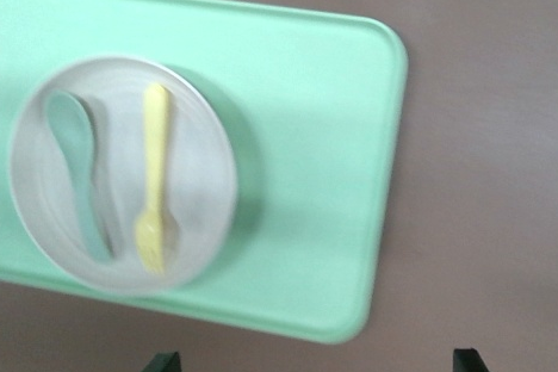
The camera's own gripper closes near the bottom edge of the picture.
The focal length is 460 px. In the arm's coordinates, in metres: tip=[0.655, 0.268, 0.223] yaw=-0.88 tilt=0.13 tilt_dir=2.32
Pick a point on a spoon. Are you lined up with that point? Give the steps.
Spoon: at (66, 113)
Where the gripper would land: (368, 230)
Error right in the picture ≈ -0.250 m
Error up in the picture ≈ 0.098 m
Picture right, in the arm's axes = (cos(yaw), sin(yaw)) = (cos(-0.88), sin(-0.88)) = (0.637, -0.771)
Picture up, in the arm's axes = (-sin(yaw), cos(yaw)) = (0.771, 0.637)
Move = error right × picture right + error up × picture up = -0.250 × (0.637, -0.771) + 0.098 × (0.771, 0.637) = (-0.084, 0.255) m
Goal = tip + move = (0.655, 0.268) + (-0.084, 0.255) = (0.571, 0.523) m
Length of the move = √((-0.084)² + 0.255²) = 0.268 m
Lined up (within 0.02 m)? 0.268 ≥ 0.02, so no
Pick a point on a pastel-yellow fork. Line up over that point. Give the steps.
Pastel-yellow fork: at (156, 107)
Where the gripper would land: (368, 230)
Error right in the picture ≈ -0.173 m
Error up in the picture ≈ 0.101 m
Picture right, in the arm's axes = (cos(yaw), sin(yaw)) = (cos(-0.88), sin(-0.88)) = (0.637, -0.771)
Picture up, in the arm's axes = (-sin(yaw), cos(yaw)) = (0.771, 0.637)
Move = error right × picture right + error up × picture up = -0.173 × (0.637, -0.771) + 0.101 × (0.771, 0.637) = (-0.032, 0.198) m
Goal = tip + move = (0.655, 0.268) + (-0.032, 0.198) = (0.623, 0.466) m
Length of the move = √((-0.032)² + 0.198²) = 0.201 m
Lined up before the move (within 0.02 m)? 0.201 ≥ 0.02, so no
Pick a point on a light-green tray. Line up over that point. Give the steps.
Light-green tray: at (304, 86)
Where the gripper would land: (368, 230)
Error right in the picture ≈ -0.050 m
Error up in the picture ≈ 0.117 m
Picture right, in the arm's axes = (cos(yaw), sin(yaw)) = (cos(-0.88), sin(-0.88)) = (0.637, -0.771)
Picture up, in the arm's axes = (-sin(yaw), cos(yaw)) = (0.771, 0.637)
Move = error right × picture right + error up × picture up = -0.050 × (0.637, -0.771) + 0.117 × (0.771, 0.637) = (0.058, 0.113) m
Goal = tip + move = (0.655, 0.268) + (0.058, 0.113) = (0.713, 0.381) m
Length of the move = √(0.058² + 0.113²) = 0.127 m
Lined up before the move (within 0.02 m)? 0.127 ≥ 0.02, so no
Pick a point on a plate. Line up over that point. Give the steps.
Plate: at (111, 84)
Where the gripper would land: (368, 230)
Error right in the picture ≈ -0.214 m
Error up in the picture ≈ 0.122 m
Picture right, in the arm's axes = (cos(yaw), sin(yaw)) = (cos(-0.88), sin(-0.88)) = (0.637, -0.771)
Picture up, in the arm's axes = (-sin(yaw), cos(yaw)) = (0.771, 0.637)
Move = error right × picture right + error up × picture up = -0.214 × (0.637, -0.771) + 0.122 × (0.771, 0.637) = (-0.042, 0.243) m
Goal = tip + move = (0.655, 0.268) + (-0.042, 0.243) = (0.613, 0.511) m
Length of the move = √((-0.042)² + 0.243²) = 0.247 m
Lined up before the move (within 0.02 m)? 0.247 ≥ 0.02, so no
